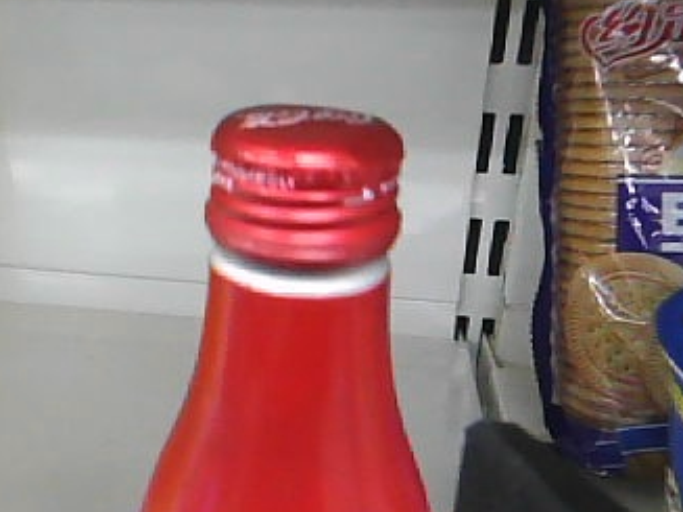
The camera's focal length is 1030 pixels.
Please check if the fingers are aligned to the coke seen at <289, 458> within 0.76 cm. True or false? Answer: False.
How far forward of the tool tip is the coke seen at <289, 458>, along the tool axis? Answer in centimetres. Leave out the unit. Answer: 2.4
